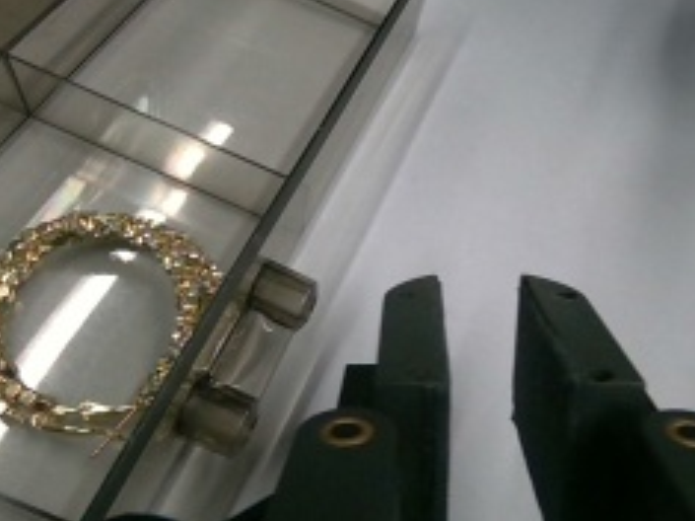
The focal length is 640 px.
The depth offset of pixel (x=646, y=371) relative to pixel (x=99, y=472) is 2 centimetres.
For pixel (x=486, y=436) versus pixel (x=116, y=99), the deeper object is pixel (x=116, y=99).
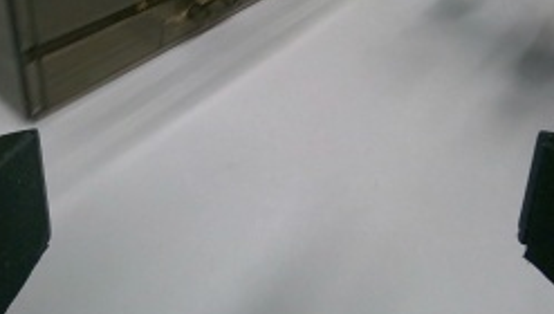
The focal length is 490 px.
For pixel (x=348, y=50) versus pixel (x=420, y=234), the deeper object is pixel (x=348, y=50).
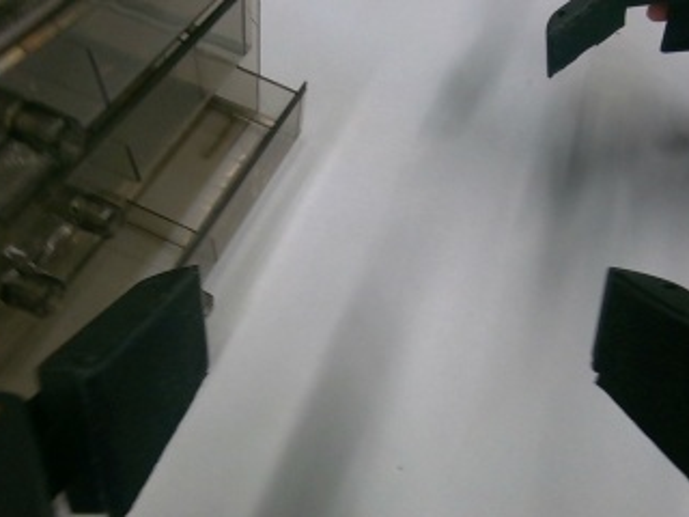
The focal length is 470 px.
For pixel (x=20, y=132) versus pixel (x=138, y=272), the deeper object is pixel (x=138, y=272).
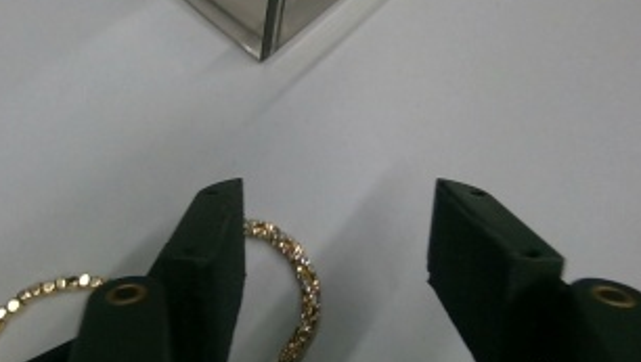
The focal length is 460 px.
For pixel (x=405, y=208) versus pixel (x=482, y=7), the deeper object is pixel (x=482, y=7).
